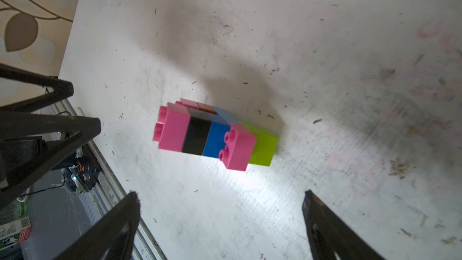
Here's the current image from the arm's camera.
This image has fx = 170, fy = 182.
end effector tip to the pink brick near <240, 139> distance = 2.3in
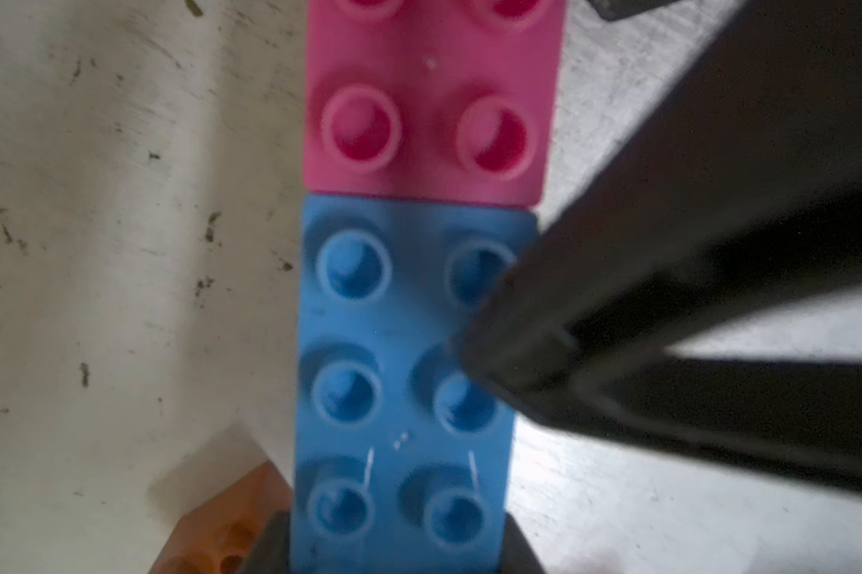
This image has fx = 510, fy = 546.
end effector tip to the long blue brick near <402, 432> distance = 1.2in
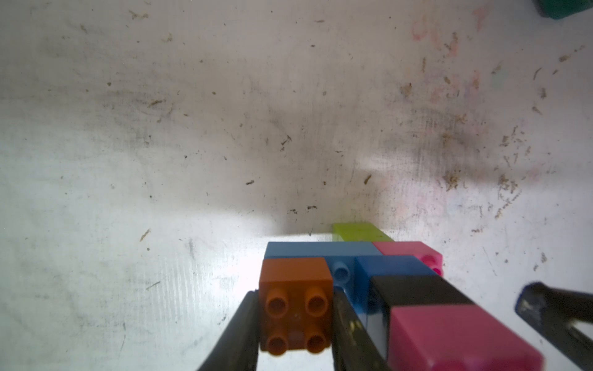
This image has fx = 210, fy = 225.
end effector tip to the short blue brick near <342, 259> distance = 1.4in
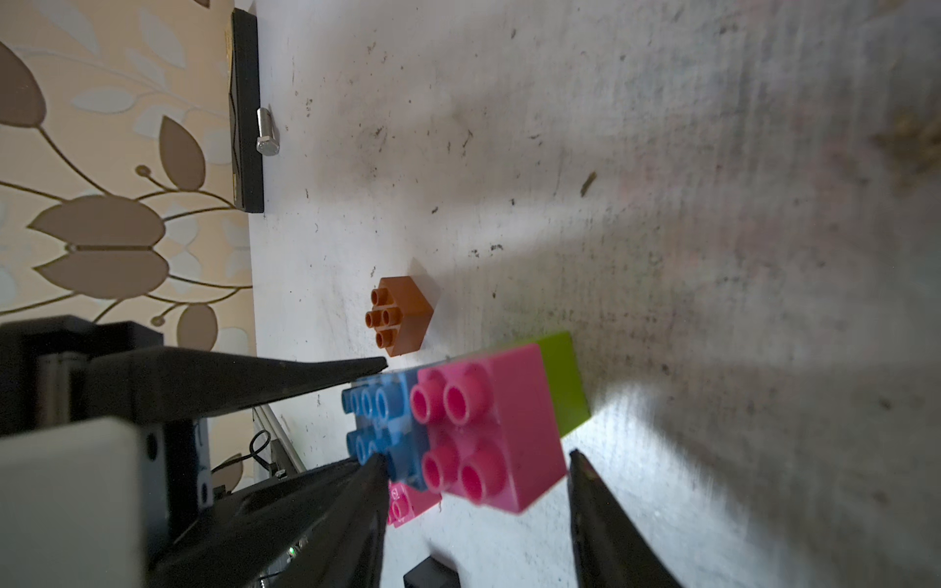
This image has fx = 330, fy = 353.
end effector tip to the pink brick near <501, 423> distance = 1.2in
